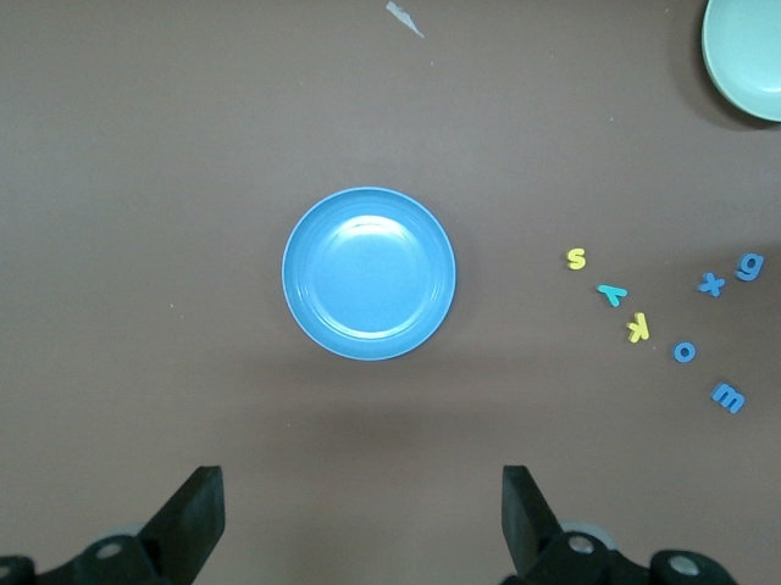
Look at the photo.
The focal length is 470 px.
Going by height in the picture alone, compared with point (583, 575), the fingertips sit higher.
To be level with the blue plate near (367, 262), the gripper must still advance 398 millimeters.
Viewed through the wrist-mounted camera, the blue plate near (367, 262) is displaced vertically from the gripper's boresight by 69 millimeters up.
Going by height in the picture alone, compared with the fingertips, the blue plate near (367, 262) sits higher.
